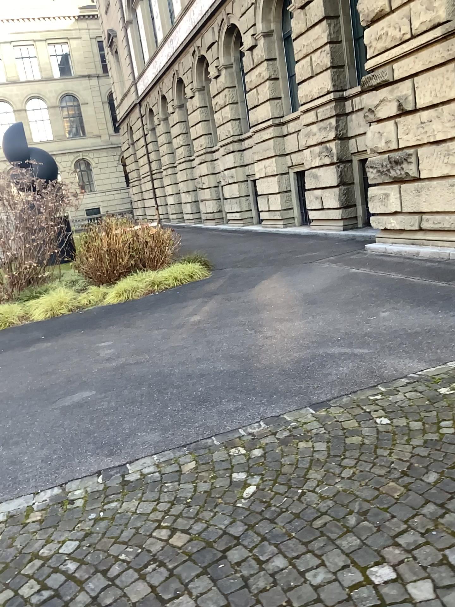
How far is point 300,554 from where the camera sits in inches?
84.5

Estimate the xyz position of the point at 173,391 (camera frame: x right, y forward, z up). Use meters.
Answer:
(-0.44, 4.23, -0.79)

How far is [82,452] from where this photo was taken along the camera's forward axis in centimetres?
340

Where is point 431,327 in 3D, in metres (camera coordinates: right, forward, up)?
(1.87, 4.63, -0.28)

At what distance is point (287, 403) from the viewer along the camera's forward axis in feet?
12.0

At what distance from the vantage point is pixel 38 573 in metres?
2.30

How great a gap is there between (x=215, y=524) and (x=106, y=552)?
0.52 m

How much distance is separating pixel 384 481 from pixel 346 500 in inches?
9.4

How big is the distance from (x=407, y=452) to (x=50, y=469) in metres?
2.18

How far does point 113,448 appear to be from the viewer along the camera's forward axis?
340 centimetres

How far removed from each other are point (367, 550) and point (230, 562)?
1.91 feet

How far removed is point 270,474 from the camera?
278 centimetres

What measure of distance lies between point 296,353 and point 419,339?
42.1 inches

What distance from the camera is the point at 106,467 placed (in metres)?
3.16

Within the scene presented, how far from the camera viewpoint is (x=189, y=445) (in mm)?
3264

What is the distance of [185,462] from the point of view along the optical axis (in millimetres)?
3061

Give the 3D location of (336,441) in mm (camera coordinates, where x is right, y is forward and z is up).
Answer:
(650, 3000, -851)
